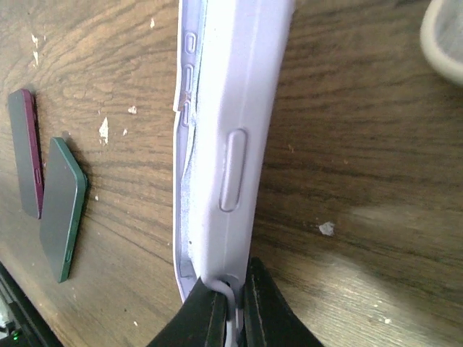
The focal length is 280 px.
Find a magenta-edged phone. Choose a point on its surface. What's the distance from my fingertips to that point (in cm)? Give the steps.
Where the fingertips would meet: at (234, 275), depth: about 9.5 cm
Magenta-edged phone: at (22, 104), depth: about 30.6 cm
Ahead = object depth - fingertip depth = 30.6 - 9.5 = 21.1 cm
Right of the fingertips: about -23.0 cm
Down from the fingertips: about -11.0 cm
Distance = sqrt(ahead^2 + right^2 + down^2) = sqrt(21.1^2 + (-23.0)^2 + (-11.0)^2) = 33.1 cm
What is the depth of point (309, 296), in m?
0.112
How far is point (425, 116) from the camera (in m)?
0.082
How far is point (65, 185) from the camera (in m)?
0.248
